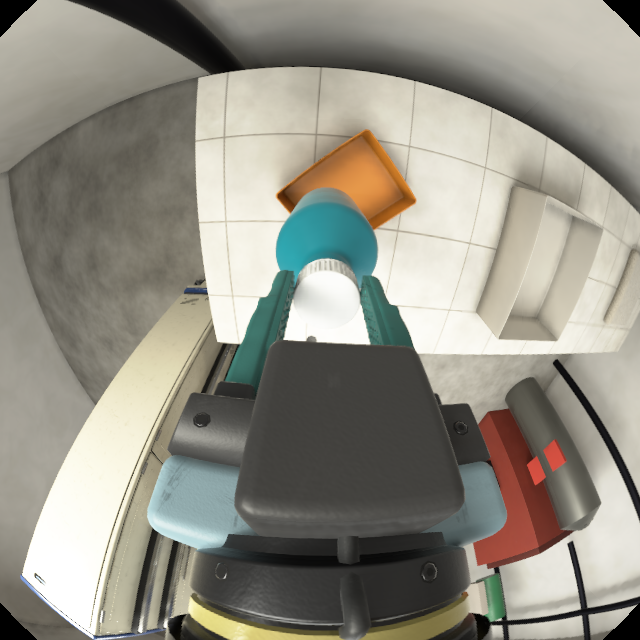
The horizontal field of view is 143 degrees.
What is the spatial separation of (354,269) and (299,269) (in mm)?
45

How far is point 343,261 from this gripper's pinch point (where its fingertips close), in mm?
29

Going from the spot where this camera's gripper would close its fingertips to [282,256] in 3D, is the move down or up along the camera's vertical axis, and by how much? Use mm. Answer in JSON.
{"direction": "up", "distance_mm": 33}

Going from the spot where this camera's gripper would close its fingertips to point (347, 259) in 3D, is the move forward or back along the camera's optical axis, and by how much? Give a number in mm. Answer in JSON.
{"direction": "forward", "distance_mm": 29}

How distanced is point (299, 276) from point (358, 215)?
0.091m

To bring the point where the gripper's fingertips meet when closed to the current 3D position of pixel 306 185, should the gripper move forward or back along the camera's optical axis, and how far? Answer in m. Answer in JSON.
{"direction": "forward", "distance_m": 0.381}

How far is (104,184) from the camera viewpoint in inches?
35.98

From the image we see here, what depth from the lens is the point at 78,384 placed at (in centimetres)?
185.8

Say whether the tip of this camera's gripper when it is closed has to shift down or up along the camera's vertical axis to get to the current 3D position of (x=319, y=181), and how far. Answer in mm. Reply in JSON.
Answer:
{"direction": "up", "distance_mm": 301}

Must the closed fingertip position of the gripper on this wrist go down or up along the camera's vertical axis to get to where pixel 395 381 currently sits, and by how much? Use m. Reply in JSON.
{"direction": "down", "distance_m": 0.034}

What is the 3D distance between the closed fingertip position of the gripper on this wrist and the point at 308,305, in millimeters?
19

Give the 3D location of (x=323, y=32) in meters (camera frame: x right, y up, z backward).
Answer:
(0.010, 0.862, -0.420)

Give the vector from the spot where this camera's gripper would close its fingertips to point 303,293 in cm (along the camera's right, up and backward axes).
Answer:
(-1.5, -0.7, 0.6)

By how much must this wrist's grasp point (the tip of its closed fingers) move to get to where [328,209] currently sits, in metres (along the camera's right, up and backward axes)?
(0.002, 0.071, -0.039)

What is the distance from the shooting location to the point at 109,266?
1.189 meters

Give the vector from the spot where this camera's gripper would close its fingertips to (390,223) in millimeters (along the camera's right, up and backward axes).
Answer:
(172, 218, -431)

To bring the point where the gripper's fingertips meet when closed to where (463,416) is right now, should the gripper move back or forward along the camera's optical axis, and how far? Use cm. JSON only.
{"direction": "back", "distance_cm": 10.6}

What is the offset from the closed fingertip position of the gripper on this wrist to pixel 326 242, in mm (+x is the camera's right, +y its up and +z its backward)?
(0, 37, -28)

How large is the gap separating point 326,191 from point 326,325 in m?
0.200

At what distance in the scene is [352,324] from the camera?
76.9 cm
